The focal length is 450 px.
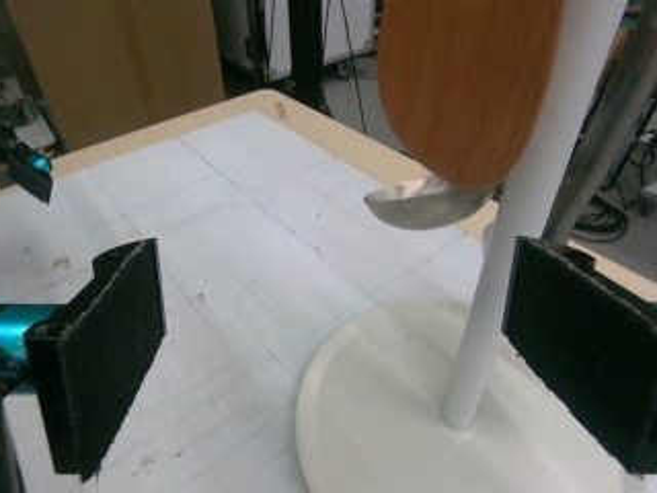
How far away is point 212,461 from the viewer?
0.280 metres

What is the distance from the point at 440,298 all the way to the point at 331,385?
4.67 inches

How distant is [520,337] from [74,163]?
0.651 meters

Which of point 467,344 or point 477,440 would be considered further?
point 477,440

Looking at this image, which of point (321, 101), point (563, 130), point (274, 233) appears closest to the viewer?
point (563, 130)

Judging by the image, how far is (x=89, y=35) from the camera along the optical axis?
159.7 cm

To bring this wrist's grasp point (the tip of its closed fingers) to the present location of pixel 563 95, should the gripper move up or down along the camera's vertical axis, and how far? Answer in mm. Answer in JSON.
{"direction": "up", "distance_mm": 56}

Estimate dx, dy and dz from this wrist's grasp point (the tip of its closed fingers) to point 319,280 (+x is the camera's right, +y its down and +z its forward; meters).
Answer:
(-0.008, 0.024, 0.290)

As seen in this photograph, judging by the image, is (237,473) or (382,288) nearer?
(237,473)

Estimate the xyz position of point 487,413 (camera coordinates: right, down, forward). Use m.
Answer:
(0.101, 0.108, 0.296)

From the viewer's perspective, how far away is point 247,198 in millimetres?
503

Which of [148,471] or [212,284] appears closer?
[148,471]

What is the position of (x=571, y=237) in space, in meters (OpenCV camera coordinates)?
(0.758, -0.029, 1.470)

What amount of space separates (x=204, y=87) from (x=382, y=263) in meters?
1.848

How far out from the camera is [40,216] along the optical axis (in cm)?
48.1

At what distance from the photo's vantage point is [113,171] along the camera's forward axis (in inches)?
21.78

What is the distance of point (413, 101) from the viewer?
16.4 centimetres

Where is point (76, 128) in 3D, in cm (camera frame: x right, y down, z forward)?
(-103.4, -48.5, 173.8)

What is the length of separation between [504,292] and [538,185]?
0.057 meters

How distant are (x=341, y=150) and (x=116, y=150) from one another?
1.071ft

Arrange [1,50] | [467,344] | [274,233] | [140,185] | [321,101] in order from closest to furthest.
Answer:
[467,344] → [274,233] → [140,185] → [321,101] → [1,50]

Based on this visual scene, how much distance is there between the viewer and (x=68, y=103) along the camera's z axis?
1673 mm

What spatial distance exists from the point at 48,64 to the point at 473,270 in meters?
1.791

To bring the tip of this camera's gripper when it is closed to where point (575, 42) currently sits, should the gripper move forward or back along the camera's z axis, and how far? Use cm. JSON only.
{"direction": "forward", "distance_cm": 3.0}

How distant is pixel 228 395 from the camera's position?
315mm

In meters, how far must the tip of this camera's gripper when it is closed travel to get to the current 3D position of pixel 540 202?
0.110

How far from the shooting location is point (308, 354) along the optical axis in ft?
1.125
